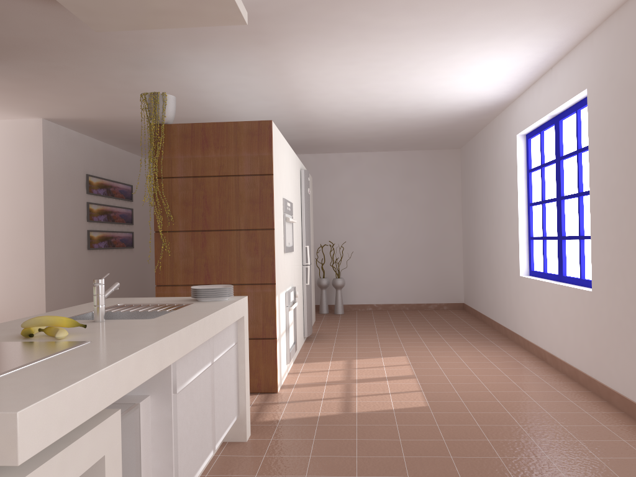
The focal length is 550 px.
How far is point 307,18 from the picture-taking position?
3.44 m

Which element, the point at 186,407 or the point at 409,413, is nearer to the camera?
the point at 186,407

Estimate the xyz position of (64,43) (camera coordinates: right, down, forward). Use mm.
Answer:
(-1738, -1337, 3781)

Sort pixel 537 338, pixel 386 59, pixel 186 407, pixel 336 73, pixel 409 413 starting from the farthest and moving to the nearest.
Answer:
1. pixel 537 338
2. pixel 336 73
3. pixel 386 59
4. pixel 409 413
5. pixel 186 407

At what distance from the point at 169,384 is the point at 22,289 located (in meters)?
4.74

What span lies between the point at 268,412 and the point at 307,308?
2528 millimetres

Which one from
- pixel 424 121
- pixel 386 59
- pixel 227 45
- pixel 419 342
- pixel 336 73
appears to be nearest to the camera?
pixel 227 45

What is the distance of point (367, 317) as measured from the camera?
26.0 ft

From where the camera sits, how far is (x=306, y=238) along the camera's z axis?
239 inches

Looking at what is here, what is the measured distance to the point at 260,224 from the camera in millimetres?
4036

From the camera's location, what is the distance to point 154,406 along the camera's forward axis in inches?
79.6

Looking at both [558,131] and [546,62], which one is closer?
[546,62]

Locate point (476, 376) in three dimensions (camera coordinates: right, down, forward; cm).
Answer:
(126, 110, 439)

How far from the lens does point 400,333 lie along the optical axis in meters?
6.50

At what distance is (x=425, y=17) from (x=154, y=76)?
230 centimetres

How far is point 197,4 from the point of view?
9.48 feet

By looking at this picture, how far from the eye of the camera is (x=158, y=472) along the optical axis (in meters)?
2.02

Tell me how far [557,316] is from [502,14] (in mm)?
2474

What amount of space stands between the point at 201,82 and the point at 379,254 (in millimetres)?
4673

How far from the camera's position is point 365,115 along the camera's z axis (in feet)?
20.2

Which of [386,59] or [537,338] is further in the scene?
[537,338]

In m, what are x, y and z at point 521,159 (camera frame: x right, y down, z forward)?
(2.06, -0.80, 5.59)

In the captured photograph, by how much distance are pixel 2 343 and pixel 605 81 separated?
3678 mm
